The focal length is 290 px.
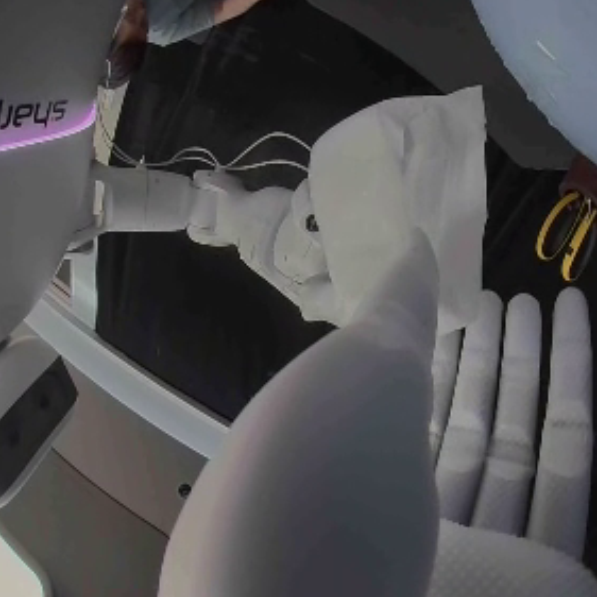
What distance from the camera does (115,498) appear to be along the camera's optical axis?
1.065 meters

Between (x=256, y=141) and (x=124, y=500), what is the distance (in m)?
1.349

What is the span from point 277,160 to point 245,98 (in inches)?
9.59

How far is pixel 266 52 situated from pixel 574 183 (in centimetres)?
109.8

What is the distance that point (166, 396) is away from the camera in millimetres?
1504

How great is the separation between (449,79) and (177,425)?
159.1 centimetres

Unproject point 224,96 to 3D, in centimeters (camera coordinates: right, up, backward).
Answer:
(-31.2, 64.5, -107.5)

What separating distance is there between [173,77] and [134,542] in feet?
5.121

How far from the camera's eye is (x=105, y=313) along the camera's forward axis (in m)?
1.504

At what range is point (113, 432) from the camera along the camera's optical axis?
1.259m

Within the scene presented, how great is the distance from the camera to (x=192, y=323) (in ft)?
4.518

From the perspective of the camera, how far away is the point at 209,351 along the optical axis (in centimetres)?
140.6

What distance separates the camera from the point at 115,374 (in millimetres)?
1465

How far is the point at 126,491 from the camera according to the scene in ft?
3.635

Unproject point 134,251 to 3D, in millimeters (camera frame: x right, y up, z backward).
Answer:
(-803, 207, -1336)

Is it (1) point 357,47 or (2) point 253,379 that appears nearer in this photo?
(1) point 357,47

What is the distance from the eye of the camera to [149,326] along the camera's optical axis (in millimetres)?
1447

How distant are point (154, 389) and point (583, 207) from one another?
1769 millimetres

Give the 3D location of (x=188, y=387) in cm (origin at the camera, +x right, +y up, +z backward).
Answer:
(-62.0, -36.9, -152.2)

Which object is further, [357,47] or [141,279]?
[141,279]

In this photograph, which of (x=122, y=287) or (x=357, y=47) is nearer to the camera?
(x=357, y=47)
